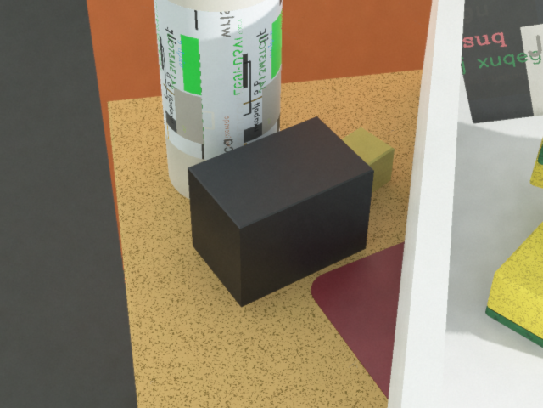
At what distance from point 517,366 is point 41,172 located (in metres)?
1.20

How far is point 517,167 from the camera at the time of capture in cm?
68.8

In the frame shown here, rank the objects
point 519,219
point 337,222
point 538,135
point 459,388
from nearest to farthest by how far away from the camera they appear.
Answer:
1. point 459,388
2. point 337,222
3. point 519,219
4. point 538,135

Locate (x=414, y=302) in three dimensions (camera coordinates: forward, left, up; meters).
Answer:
(0.379, -0.054, -0.037)

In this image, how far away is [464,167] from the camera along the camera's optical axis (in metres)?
0.69

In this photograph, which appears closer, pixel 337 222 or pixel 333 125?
pixel 337 222

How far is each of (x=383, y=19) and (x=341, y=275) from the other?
1.362 ft

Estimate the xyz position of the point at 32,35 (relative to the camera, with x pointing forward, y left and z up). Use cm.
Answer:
(191.8, 45.6, 32.2)

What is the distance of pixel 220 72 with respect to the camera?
1.925 feet

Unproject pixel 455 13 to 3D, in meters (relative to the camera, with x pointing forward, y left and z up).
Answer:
(0.523, -0.096, 0.099)

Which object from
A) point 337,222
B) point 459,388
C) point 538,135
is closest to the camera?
point 459,388

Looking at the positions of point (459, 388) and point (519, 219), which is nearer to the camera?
point (459, 388)

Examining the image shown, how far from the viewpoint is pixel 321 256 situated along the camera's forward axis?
612 mm

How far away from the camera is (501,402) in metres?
0.55

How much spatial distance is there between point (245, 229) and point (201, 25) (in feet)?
0.39

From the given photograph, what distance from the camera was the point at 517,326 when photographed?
57.9cm

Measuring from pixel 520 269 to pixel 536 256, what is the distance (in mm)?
16

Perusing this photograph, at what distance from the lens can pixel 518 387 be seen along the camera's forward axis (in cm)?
55.5

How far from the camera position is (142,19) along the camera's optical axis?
91.6 centimetres

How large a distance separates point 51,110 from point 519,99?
1.29 metres

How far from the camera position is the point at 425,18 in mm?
971

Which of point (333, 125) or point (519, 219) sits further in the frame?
point (333, 125)

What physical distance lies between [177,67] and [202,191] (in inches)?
3.00
